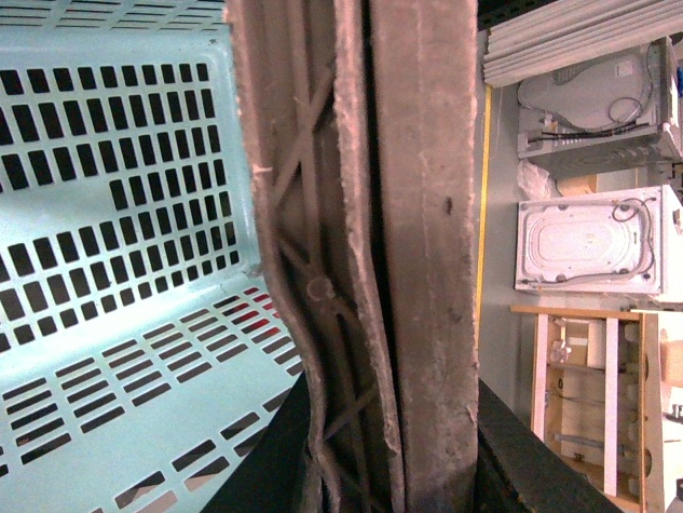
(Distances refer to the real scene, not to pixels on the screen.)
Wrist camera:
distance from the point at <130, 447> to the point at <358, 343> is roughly 23.1 cm
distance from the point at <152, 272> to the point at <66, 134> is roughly 11.3 cm
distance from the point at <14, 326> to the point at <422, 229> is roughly 32.0 cm
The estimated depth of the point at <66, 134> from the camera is 27.5 cm.
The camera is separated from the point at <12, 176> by 26.3 cm.
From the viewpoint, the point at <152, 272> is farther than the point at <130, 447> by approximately 9.2 cm.
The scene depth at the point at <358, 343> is 7.3 cm.
